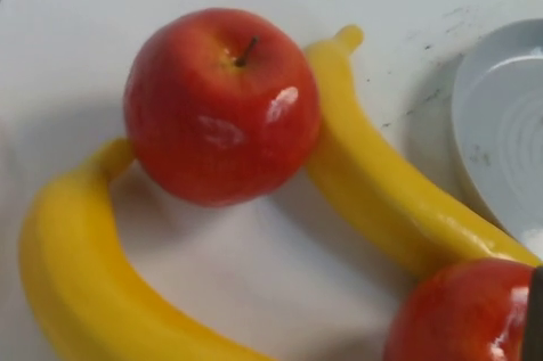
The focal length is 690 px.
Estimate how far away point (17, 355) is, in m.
0.26
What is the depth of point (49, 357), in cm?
26.5
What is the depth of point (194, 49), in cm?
26.4
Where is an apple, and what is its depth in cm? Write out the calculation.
Location: (224, 112)
Edge pixels: (189, 13), (251, 197)
Size in the image = sqrt((251 - 189)**2 + (197 - 13)**2) = 194 px
Physical size ~ 7.8 cm
Distance from the camera = focal length * physical size / size in the image = 690 * 7.8 / 194 = 27.7 cm
